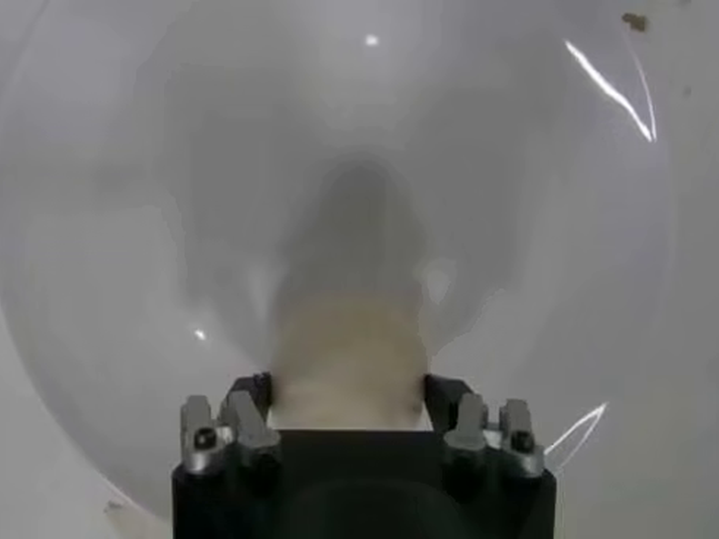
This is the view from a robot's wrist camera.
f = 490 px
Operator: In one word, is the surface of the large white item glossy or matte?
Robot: Glossy
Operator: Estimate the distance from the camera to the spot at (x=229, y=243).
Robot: It's about 23 centimetres away.
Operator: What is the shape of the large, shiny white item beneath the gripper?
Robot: Round
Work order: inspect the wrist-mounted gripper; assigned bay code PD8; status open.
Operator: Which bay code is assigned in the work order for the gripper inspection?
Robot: Bay code PD8
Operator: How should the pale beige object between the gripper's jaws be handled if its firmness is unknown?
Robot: Grip it gently
